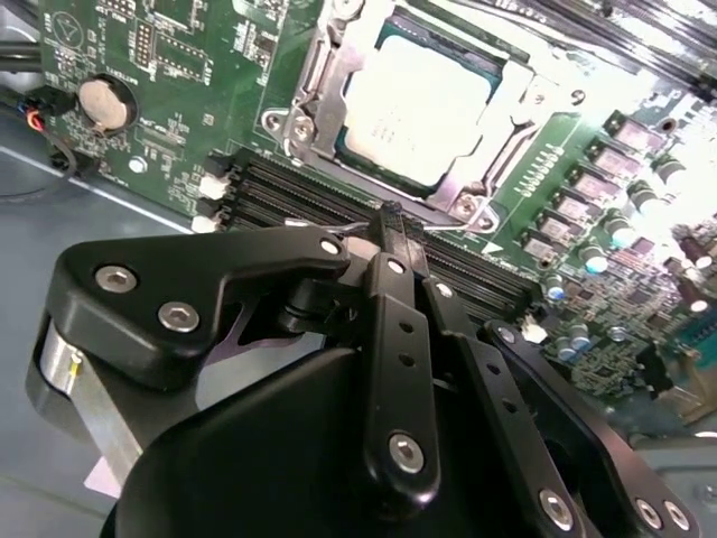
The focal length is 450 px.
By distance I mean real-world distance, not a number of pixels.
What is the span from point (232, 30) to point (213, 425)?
14.4cm

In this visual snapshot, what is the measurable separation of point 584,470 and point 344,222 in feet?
0.425

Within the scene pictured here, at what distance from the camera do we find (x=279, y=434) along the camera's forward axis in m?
0.065

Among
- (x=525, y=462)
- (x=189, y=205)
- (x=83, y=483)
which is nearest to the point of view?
(x=525, y=462)

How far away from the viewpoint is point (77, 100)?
185mm

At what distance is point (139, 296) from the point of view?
71mm

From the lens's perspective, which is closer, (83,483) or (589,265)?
(83,483)

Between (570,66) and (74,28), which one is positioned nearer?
(570,66)

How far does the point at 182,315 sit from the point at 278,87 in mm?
119

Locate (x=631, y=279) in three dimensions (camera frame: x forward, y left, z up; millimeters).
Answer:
(185, -115, -5)

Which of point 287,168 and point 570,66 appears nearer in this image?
point 570,66

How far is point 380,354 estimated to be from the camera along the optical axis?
8.0 centimetres

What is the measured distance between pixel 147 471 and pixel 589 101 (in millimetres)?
161

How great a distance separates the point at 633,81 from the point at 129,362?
162mm

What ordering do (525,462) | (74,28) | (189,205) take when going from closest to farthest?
(525,462), (74,28), (189,205)

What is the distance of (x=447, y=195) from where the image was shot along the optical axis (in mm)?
170

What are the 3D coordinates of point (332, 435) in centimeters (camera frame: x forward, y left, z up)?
(6.9, 0.4, -2.6)

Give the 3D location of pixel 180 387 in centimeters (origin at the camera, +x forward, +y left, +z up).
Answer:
(7.1, 2.8, -1.9)

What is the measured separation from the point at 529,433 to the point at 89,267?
80 millimetres

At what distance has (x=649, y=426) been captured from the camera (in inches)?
8.00

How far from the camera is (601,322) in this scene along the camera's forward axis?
20.0 centimetres

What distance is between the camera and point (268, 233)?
105 millimetres

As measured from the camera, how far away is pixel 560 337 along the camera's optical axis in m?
0.210
